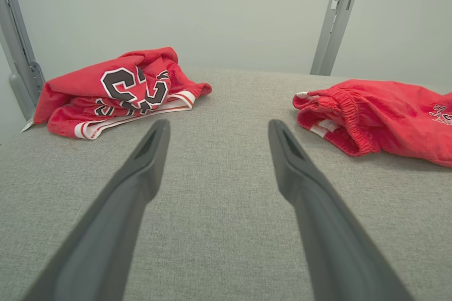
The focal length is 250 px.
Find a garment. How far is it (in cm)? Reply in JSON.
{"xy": [133, 87], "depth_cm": 33.3}
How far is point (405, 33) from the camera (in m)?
0.77
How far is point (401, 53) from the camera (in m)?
0.80
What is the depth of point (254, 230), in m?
0.23
